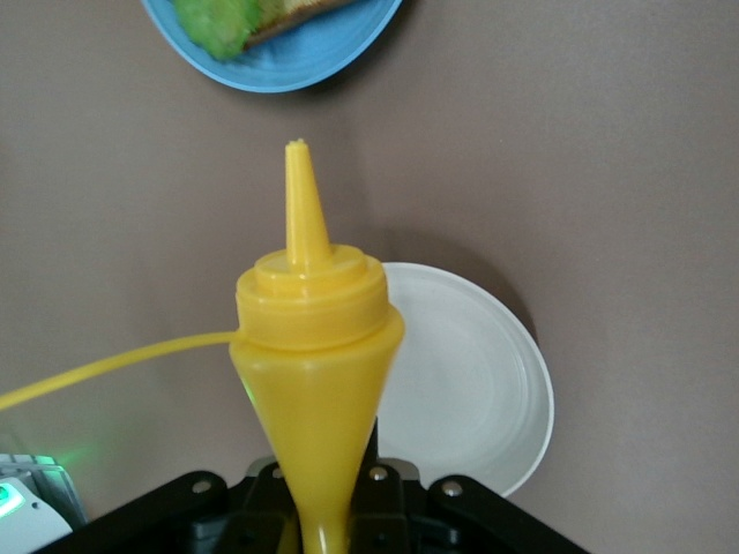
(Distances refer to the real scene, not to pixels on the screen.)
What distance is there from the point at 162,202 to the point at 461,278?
260 mm

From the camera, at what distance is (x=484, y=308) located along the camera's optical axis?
0.291 m

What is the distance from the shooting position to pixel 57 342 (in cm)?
47.0

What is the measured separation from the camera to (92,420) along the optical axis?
1.585 feet

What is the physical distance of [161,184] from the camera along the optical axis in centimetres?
37.2

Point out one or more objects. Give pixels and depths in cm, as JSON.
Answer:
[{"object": "yellow sauce bottle", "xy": [314, 347], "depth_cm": 10.1}, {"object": "white plate", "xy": [473, 382], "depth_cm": 31.5}]

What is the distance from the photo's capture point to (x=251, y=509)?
0.101 metres

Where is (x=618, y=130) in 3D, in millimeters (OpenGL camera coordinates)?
(140, 85, -253)

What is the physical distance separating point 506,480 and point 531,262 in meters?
0.154

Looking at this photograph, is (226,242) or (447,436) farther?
(226,242)

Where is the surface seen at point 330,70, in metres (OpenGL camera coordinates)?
(-0.026, 0.129, -0.276)

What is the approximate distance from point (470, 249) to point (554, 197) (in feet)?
0.199

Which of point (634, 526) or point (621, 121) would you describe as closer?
point (621, 121)

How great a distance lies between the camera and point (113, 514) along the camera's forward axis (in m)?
0.099

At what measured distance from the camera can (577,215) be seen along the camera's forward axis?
27.1cm

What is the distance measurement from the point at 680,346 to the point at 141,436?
48.6cm

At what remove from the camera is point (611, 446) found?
29.9 cm

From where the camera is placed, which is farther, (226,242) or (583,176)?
(226,242)
